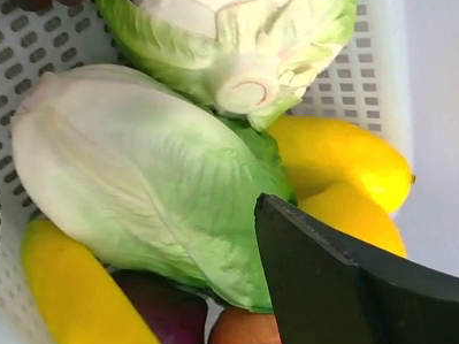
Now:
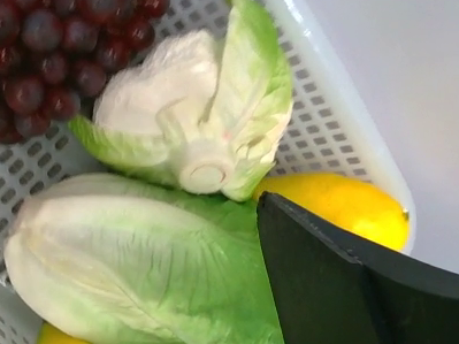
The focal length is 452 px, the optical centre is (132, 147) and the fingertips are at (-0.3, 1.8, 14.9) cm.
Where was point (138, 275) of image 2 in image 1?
[167, 184]
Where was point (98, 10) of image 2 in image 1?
out of view
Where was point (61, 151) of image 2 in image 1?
[80, 34]
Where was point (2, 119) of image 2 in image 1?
out of view
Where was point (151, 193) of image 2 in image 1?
[185, 100]
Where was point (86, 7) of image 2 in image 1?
out of view
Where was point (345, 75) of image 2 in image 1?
[403, 21]
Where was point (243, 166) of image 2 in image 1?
[279, 93]
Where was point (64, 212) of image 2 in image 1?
[98, 99]
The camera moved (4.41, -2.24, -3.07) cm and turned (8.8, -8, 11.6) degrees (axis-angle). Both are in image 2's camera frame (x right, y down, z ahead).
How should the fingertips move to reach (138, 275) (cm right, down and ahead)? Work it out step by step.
Same point in image 1: (167, 184)
Lens distortion: small
Corrected for the turn = (167, 184) rotated by (-8.8, 8, -11.6) degrees = (247, 242)
Shift in x = 247 − 138 = 109 px
Pixels from centre = 247 − 132 = 115 px
Depth = (focal length × move right − pixels from centre × move ahead) / shift = (452 × 4.41 − 115 × (-3.07)) / 109 = (1993.32 − (-353.05)) / 109 = 2346.37 / 109 = 21.5 cm
Right of the camera = (x − centre x) × depth / focal length = (138 − 132) × 21.5 / 452 = 0.3 cm
Down from the camera = (y − centre y) × depth / focal length = (275 − 147) × 21.5 / 452 = 6.1 cm
From the fingertips = (right, down, depth) − fingertips = (0.3, 6.1, 21.5) − (-0.3, 1.8, 14.9) = (0.6, 4.3, 6.6) cm
Between the fingers? no
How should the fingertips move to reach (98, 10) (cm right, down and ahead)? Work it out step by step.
Same point in image 1: out of view, so can't triangulate
Estimated depth ≈ 22.4 cm
Right of the camera = (x − centre x) × depth / focal length = (98 − 132) × 22.4 / 452 = -1.7 cm
Down from the camera = (y − centre y) × depth / focal length = (10 − 147) × 22.4 / 452 = -6.8 cm
From the fingertips = (right, down, depth) − fingertips = (-1.7, -6.8, 22.4) − (-0.3, 1.8, 14.9) = (-1.4, -8.6, 7.5) cm
Between the fingers? no
